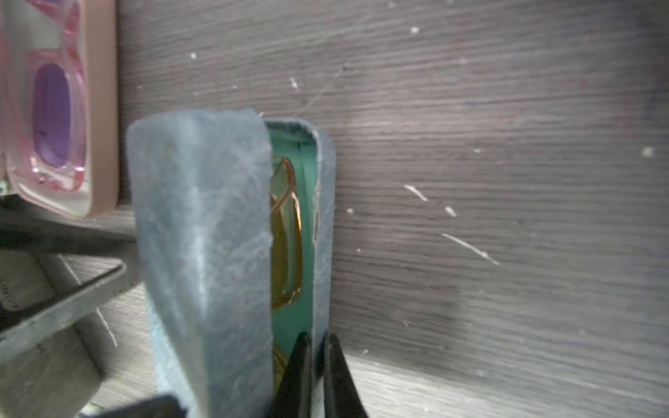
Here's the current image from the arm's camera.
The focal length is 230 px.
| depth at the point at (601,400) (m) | 0.079 |
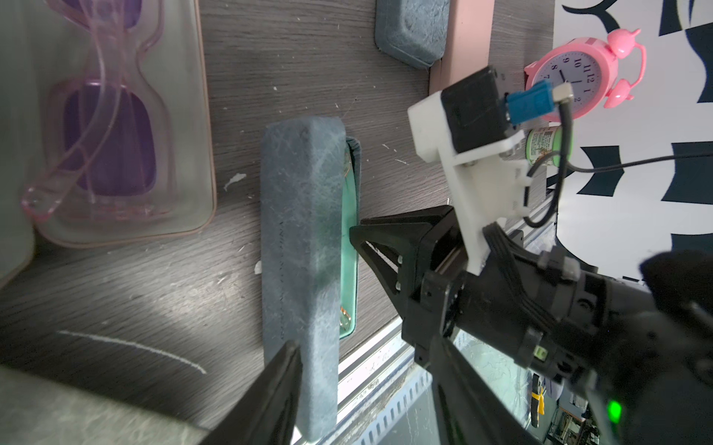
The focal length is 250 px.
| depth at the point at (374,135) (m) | 0.233 |
